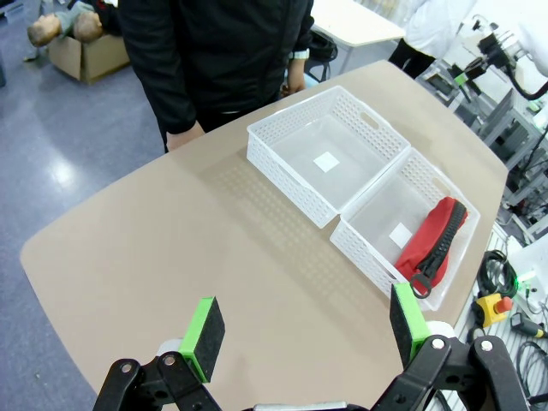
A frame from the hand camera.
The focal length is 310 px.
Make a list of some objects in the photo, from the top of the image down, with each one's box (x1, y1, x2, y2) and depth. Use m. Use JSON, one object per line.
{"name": "white table", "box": [312, 0, 404, 73], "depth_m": 1.112}
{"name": "black chair", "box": [305, 31, 338, 82], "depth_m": 1.672}
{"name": "cardboard box", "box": [48, 35, 129, 84], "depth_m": 1.705}
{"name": "white plastic basket", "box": [247, 86, 409, 228], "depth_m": 0.632}
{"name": "white plastic basket", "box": [331, 149, 480, 311], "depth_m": 0.556}
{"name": "red pencil case", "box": [395, 197, 468, 298], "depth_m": 0.448}
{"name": "white table", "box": [428, 223, 548, 411], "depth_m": 0.848}

